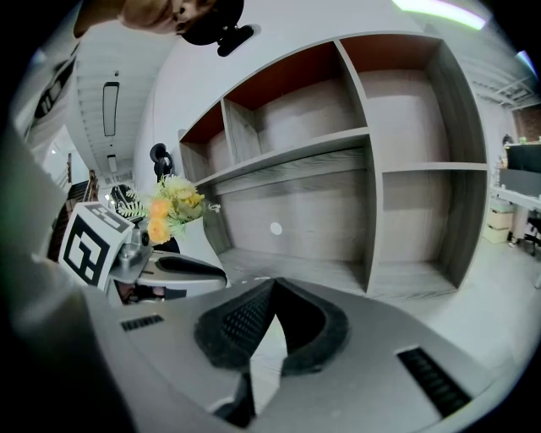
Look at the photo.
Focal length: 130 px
In this picture, how far from the camera is the spot at column 304, row 229? A rough figure will do. around 40 cm
In this picture, how far from the camera is the spot at column 223, row 214? A rough figure will do. around 60 cm
In this picture, how far from the camera is the spot at column 175, row 284? A rough figure will do. around 10 cm
In this picture, how far from the camera is the spot at column 219, row 213? A rough figure will do. around 60 cm
In this picture, how far from the camera is the spot at column 302, row 154? A rough figure will do. around 28 cm
In this picture, how far from the camera is the spot at column 385, row 275? A rough figure will do. around 25 cm
